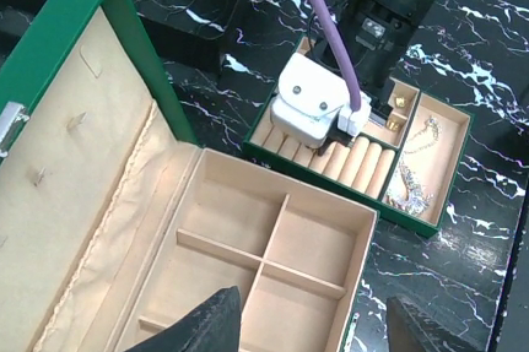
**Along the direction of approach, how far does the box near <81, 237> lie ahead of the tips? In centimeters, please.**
That'd be 13.0cm.

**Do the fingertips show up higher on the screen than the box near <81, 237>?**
No.

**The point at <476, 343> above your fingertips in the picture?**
No.

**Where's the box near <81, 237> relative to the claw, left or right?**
Left, that's it.

